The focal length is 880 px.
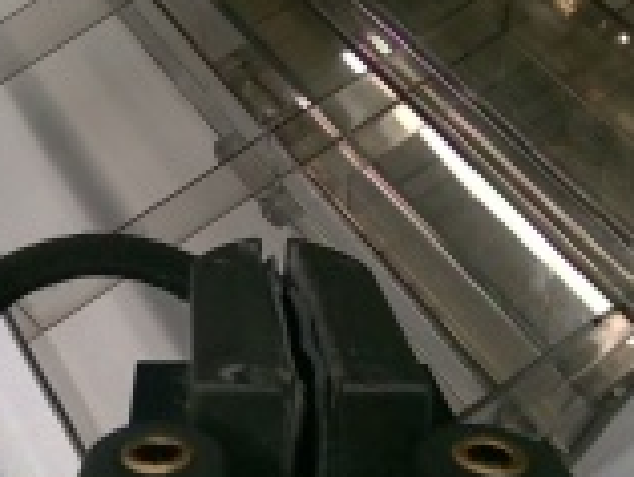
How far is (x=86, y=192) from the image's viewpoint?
289 millimetres

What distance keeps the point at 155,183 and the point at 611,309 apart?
0.176 metres

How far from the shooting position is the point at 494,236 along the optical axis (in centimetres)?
16.7

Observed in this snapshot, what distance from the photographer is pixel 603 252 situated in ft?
0.494

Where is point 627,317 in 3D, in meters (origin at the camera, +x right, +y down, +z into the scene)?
(0.048, 0.012, 0.146)

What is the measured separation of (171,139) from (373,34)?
13.7 centimetres

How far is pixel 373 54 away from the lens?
0.568 feet

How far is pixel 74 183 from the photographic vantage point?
0.291 m

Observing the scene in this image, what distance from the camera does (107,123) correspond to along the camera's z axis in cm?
30.3

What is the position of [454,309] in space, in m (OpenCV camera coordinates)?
(0.028, 0.015, 0.194)

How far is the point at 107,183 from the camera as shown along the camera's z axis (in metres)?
0.290

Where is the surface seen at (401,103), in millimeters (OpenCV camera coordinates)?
(15, -26, 173)

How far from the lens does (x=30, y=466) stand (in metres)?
0.242

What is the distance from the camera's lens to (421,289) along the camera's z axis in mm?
203
